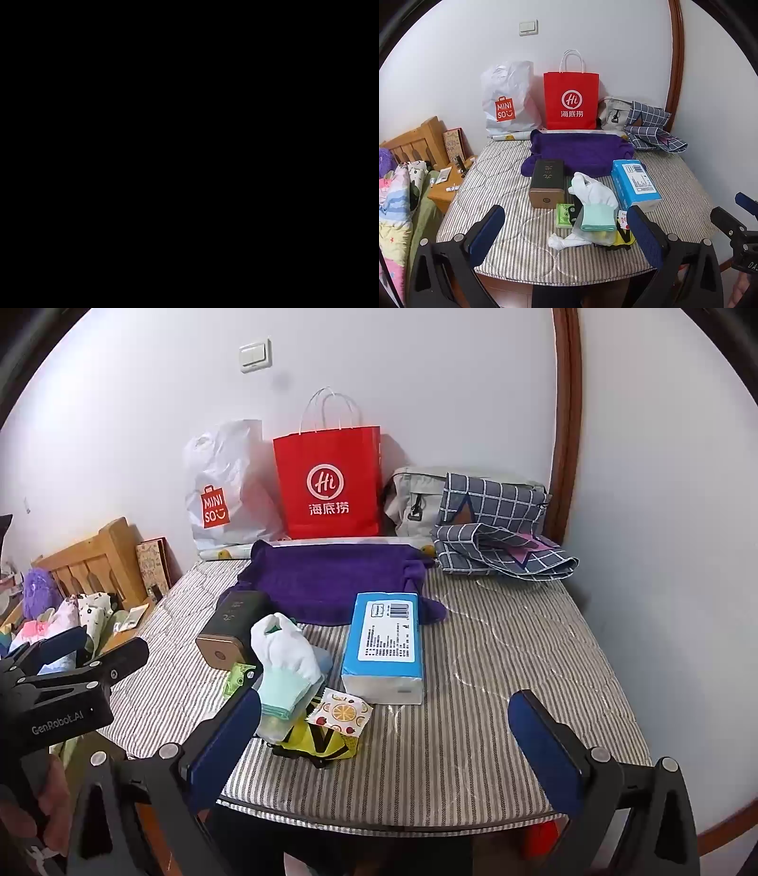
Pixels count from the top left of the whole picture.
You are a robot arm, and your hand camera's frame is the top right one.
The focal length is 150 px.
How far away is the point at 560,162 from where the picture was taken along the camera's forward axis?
0.39 m

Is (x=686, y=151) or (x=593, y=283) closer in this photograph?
(x=593, y=283)

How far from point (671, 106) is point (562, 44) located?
69.5 centimetres

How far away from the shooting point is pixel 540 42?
0.49m

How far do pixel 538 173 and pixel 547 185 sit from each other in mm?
49

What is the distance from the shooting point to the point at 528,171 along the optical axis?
42.6 cm

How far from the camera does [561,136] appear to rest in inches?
22.74

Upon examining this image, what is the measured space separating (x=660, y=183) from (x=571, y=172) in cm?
30.7

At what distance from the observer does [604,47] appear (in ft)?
1.68

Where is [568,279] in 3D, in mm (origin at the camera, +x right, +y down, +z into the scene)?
(5, 219, 214)

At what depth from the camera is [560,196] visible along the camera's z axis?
0.32 m

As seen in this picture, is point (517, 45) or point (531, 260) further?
point (517, 45)

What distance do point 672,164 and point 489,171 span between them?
712 millimetres

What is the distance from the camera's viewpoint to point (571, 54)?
1.760 feet

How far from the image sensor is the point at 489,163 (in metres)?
0.48

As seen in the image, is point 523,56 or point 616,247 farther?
point 523,56

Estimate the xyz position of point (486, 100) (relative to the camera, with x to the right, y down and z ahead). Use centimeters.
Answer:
(-34.4, -27.9, 52.1)
